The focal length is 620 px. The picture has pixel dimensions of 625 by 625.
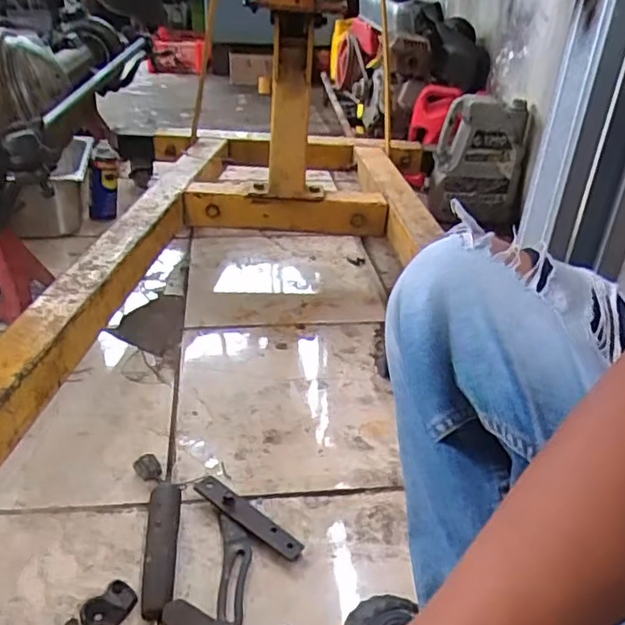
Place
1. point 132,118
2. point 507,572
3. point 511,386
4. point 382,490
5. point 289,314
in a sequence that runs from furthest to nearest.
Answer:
point 132,118 > point 289,314 > point 382,490 > point 511,386 > point 507,572

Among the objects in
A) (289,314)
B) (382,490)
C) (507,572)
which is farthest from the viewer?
(289,314)

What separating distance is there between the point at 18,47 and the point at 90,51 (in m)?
0.47

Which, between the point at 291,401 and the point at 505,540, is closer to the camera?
the point at 505,540

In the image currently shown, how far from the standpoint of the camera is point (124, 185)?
161.0 centimetres

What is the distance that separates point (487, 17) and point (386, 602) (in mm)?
1605

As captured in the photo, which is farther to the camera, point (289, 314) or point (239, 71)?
point (239, 71)

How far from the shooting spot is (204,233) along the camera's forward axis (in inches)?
54.93

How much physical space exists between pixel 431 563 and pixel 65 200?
1077 mm

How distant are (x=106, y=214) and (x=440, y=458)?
1.20 m

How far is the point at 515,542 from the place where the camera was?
294mm

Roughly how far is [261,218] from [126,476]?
60.5cm

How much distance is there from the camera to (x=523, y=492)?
30.9cm

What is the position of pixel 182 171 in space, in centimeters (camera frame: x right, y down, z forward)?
(-26.8, -28.9, 126.7)

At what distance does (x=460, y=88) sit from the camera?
1584 mm

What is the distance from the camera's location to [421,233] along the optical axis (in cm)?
112.5

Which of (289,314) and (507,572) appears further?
(289,314)

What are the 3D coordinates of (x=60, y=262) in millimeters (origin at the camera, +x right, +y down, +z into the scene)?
(-519, -104, 1266)

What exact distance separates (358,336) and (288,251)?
1.242 ft

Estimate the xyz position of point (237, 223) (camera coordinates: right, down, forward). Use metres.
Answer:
(-0.150, -0.180, 1.242)

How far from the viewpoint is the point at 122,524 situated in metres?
0.74

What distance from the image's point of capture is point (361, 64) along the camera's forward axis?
6.577ft

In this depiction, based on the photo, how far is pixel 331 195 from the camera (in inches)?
48.81
